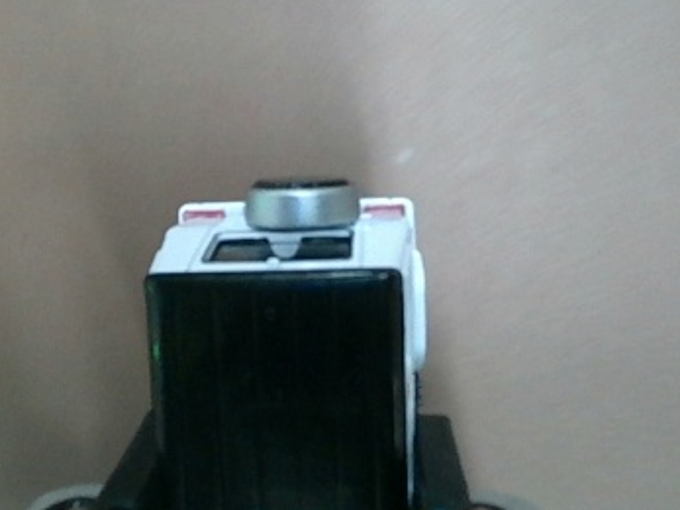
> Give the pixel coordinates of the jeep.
x=289, y=395
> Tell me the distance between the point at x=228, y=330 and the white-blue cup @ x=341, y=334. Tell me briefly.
I can't see the white-blue cup here.
